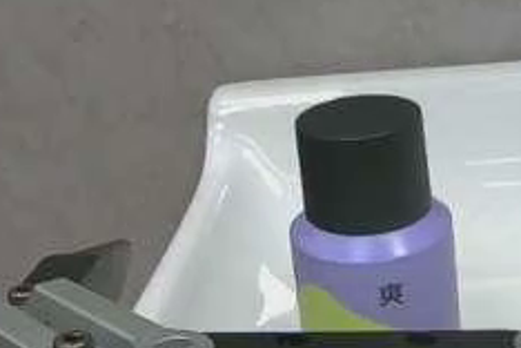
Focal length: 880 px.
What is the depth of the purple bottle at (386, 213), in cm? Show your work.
Physical size ≈ 3.8 cm
Edge pixels: (303, 213), (448, 213)
Size in pixels = 448 - 303 = 145 px
Depth = focal length * physical size / size in pixels = 880 * 3.8 / 145 = 23.1 cm
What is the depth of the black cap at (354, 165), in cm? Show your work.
Physical size ≈ 3.2 cm
Edge pixels: (302, 172), (426, 157)
Size in pixels = sqrt((426 - 302)^2 + (172 - 157)^2) = 125 px
Depth = focal length * physical size / size in pixels = 880 * 3.2 / 125 = 22.5 cm
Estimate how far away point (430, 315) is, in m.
0.220
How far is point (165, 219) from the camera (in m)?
0.479
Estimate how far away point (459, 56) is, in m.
0.430
